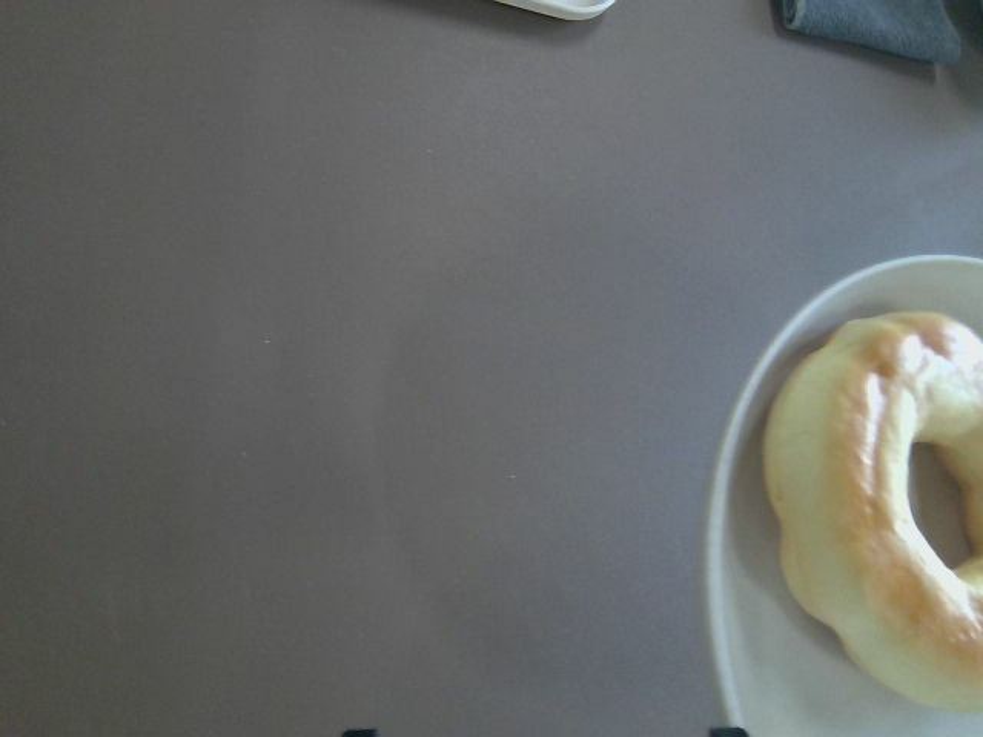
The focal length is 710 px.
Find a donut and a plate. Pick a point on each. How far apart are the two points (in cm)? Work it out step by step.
Donut: pixel (896, 380), depth ≈ 18.2 cm
Plate: pixel (787, 679), depth ≈ 18.4 cm
Difference in the image plane ≈ 8.2 cm
Depth difference = 18.4 - 18.2 = 0.2 cm
Total distance = √(difference in the image plane² + depth difference²) = √(8.2² + 0.2²) = 8.2 cm
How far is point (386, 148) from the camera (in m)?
0.30
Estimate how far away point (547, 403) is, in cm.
30.3
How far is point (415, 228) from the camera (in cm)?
30.1
